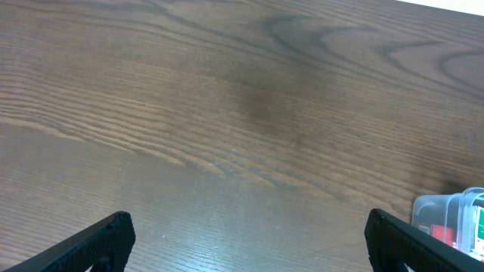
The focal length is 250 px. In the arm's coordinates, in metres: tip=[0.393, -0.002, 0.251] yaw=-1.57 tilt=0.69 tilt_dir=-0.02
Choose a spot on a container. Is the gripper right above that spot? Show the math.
Container: at (448, 216)
Spot straight below the gripper: (239, 202)
Gap right in the picture ~ 0.254 m
Gap up in the picture ~ -0.013 m
Picture right, in the arm's axes = (cos(yaw), sin(yaw)) = (cos(-1.57), sin(-1.57)) = (0.001, -1.000)
Picture up, in the arm's axes = (-sin(yaw), cos(yaw)) = (1.000, 0.001)
Move = gap right * picture right + gap up * picture up = 0.254 * (0.001, -1.000) + (-0.013) * (1.000, 0.001) = (-0.013, -0.254) m
Goal = tip + move = (0.393, -0.002) + (-0.013, -0.254) = (0.380, -0.256) m
Length of the move = sqrt((-0.013)**2 + (-0.254)**2) = 0.254 m
Lined up (within 0.02 m)? 0.254 >= 0.02, so no
